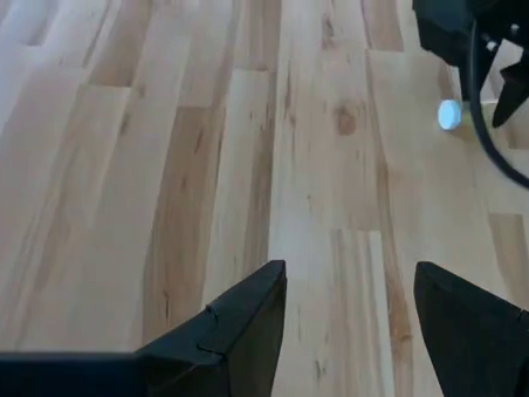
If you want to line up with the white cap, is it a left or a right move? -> Right for the white cap.
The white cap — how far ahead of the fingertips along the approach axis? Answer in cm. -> 26.3 cm along the approach axis.
